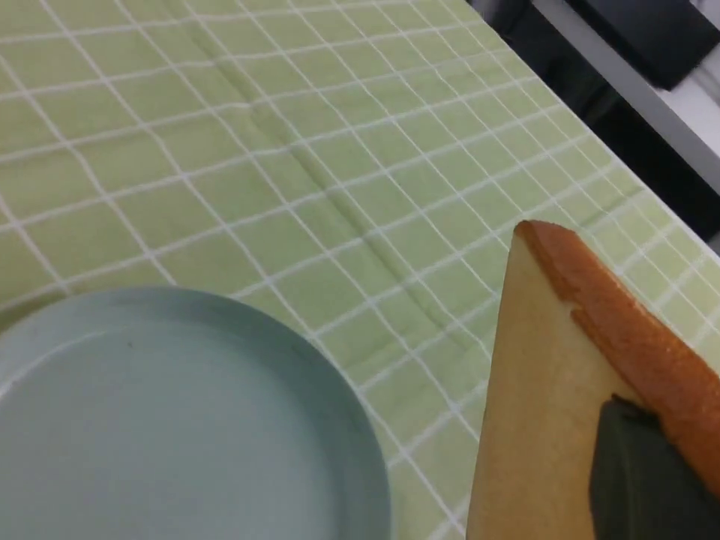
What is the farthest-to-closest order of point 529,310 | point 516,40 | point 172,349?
point 516,40, point 172,349, point 529,310

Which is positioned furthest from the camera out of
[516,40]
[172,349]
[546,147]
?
[516,40]

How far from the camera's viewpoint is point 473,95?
60.8cm

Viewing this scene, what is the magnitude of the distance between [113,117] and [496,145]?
1.013ft

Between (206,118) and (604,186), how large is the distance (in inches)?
14.52

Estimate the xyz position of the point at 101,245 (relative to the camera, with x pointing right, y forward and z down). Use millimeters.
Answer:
(-130, 355, -12)

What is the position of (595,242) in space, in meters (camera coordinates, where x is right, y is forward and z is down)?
(0.197, 0.555, -0.023)

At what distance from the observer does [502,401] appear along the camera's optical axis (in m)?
0.177

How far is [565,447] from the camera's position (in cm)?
14.0

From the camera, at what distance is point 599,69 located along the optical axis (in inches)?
34.10

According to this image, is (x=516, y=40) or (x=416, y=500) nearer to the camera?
(x=416, y=500)

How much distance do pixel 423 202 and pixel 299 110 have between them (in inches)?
4.29

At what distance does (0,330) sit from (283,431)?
0.131 meters

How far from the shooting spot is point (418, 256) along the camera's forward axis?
1.478 feet

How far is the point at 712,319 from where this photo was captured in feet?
1.860

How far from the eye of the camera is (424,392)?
15.07 inches

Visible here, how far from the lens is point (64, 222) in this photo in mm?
354

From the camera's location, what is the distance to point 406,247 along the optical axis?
0.451 m

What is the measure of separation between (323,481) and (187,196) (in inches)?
7.08

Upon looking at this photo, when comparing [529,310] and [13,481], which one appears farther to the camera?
[13,481]

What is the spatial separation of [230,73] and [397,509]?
1.025 ft

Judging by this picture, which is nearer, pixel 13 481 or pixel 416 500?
pixel 13 481

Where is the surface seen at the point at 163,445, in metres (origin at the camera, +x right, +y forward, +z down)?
(-0.085, 0.304, 0.077)
